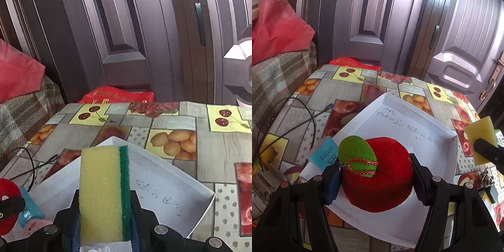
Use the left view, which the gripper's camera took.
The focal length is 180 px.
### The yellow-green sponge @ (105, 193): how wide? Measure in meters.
0.030 meters

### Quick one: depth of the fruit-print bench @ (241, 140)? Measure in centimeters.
34.1 centimeters

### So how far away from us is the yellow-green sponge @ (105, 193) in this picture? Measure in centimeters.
10.4 centimeters

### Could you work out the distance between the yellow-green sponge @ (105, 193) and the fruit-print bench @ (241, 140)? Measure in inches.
15.7 inches

